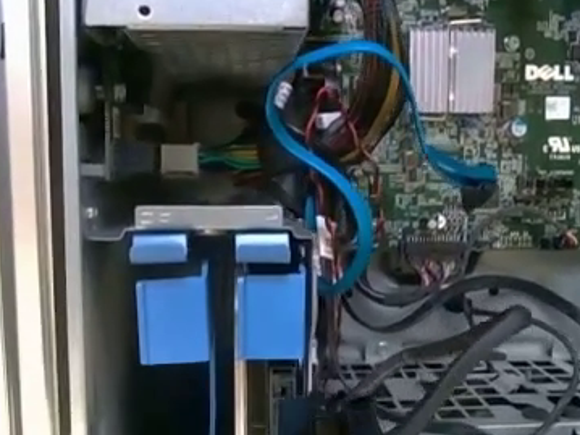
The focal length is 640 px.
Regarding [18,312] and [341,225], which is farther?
[18,312]

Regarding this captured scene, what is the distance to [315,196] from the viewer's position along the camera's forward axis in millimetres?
273

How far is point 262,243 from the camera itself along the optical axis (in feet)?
0.617

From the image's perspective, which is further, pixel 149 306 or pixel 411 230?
pixel 411 230

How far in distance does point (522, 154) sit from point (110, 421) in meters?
0.239

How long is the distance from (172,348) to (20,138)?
0.662 feet

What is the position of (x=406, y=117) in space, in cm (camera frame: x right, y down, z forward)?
(5.9, -5.1, 32.7)

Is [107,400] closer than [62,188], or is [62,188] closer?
[62,188]

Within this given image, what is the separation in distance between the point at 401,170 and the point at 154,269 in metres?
0.174

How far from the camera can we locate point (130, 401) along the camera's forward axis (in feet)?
0.889

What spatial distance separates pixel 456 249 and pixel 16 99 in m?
0.245

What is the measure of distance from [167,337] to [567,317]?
247mm

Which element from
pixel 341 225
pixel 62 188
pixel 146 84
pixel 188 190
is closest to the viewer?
pixel 62 188

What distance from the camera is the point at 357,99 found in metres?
0.273

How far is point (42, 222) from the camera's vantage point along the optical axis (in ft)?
1.133

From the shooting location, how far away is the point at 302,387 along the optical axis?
202 mm

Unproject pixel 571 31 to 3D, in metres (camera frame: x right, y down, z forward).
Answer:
(0.144, -0.095, 0.331)

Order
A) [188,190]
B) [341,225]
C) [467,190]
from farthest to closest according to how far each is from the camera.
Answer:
[467,190] → [341,225] → [188,190]

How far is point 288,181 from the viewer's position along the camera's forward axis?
0.275 metres

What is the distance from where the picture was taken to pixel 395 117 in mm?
268

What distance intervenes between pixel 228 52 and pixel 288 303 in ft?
0.284

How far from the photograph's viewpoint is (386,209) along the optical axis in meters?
0.331

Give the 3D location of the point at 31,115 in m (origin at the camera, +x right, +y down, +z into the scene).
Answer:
(-0.139, -0.055, 0.340)
